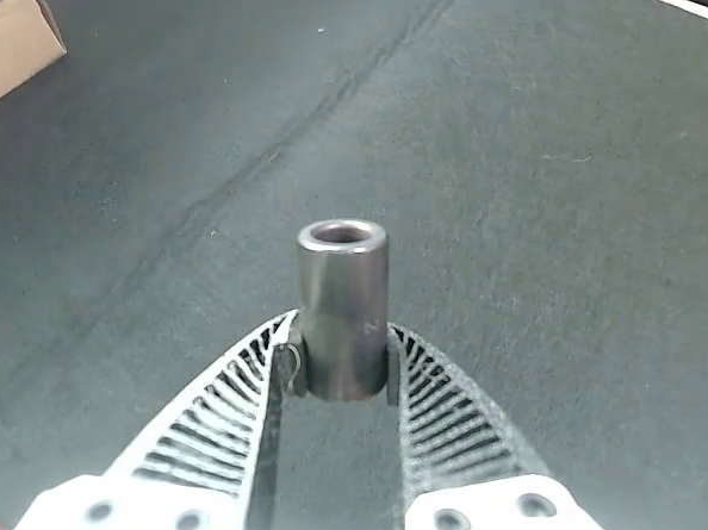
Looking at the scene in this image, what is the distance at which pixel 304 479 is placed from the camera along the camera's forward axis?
231 millimetres

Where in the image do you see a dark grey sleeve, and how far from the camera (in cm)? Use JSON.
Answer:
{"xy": [343, 284], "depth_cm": 11.4}

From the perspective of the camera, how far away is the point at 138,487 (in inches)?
3.12

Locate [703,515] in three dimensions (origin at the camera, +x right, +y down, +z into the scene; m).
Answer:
(0.137, 0.098, 0.215)

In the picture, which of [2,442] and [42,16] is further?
[42,16]

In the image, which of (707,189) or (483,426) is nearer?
(483,426)

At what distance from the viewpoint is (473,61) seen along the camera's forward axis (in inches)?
14.43

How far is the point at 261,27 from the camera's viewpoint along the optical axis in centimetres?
40.0

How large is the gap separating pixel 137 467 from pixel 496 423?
59 millimetres

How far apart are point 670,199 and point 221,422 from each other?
287mm

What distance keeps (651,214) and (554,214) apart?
50mm

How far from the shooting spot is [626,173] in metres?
0.308

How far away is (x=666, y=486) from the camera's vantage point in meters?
0.221

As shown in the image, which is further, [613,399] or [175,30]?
[175,30]

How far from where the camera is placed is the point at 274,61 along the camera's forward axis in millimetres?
378

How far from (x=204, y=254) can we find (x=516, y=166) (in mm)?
185

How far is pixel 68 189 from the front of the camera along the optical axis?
0.325 metres

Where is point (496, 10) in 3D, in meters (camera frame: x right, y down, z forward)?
(0.105, -0.187, 0.394)
